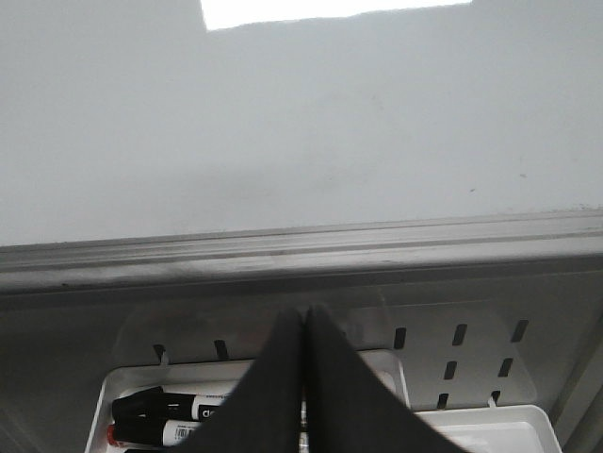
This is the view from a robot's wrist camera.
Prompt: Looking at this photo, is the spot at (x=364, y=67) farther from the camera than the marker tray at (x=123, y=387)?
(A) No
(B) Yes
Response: (A)

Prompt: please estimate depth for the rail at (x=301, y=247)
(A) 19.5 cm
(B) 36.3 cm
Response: (A)

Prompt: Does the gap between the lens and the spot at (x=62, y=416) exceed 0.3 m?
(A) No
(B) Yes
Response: (B)

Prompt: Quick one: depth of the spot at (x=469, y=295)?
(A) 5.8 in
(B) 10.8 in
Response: (B)

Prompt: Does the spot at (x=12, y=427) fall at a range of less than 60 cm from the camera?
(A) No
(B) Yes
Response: (B)

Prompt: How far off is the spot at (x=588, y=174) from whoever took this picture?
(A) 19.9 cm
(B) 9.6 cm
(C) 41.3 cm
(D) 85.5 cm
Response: (A)

